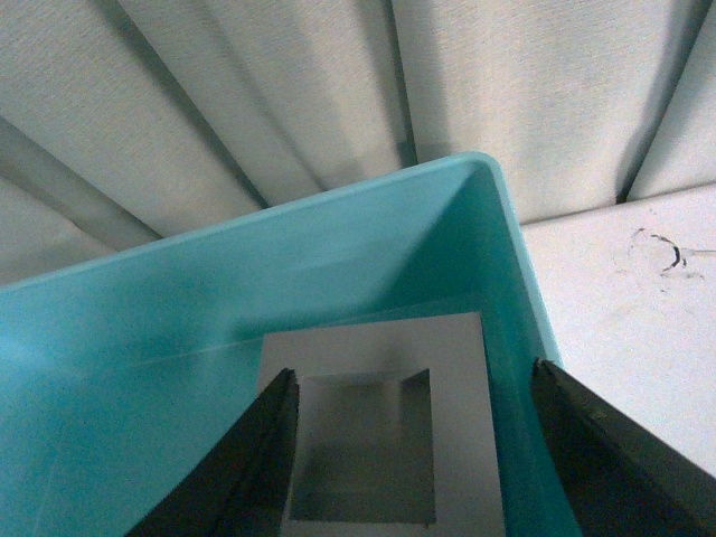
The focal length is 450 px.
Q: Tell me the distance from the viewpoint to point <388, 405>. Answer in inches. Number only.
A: 6.8
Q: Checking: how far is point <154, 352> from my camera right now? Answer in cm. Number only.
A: 31.8
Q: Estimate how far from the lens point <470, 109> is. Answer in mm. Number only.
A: 185
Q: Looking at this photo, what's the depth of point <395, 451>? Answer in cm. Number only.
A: 16.1
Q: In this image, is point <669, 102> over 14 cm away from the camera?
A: Yep.
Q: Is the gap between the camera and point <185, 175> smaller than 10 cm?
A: Nope.
